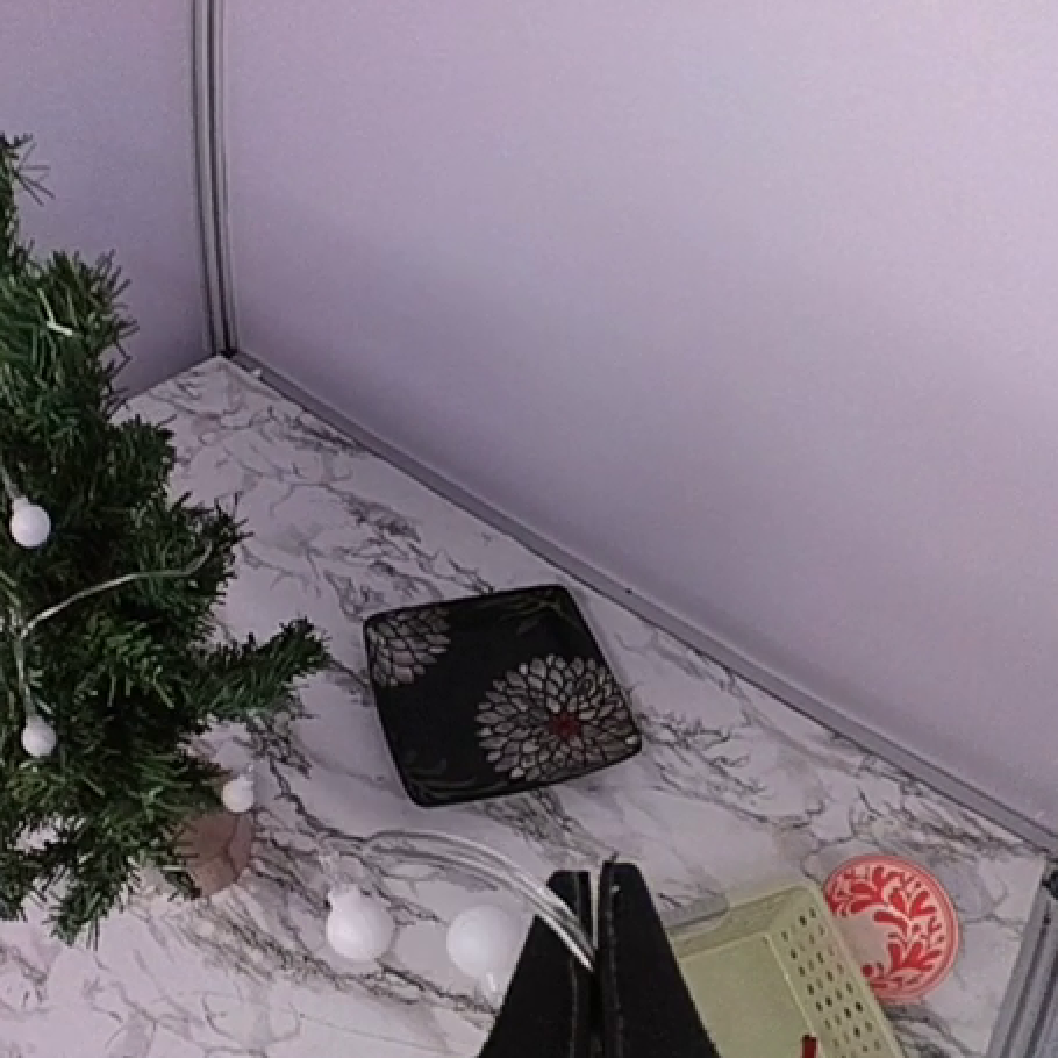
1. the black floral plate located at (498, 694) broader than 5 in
yes
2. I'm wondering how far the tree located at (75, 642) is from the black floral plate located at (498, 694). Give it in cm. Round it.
approx. 41 cm
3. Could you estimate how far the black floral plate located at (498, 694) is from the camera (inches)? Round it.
approx. 26 in
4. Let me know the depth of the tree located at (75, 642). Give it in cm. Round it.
approx. 28 cm
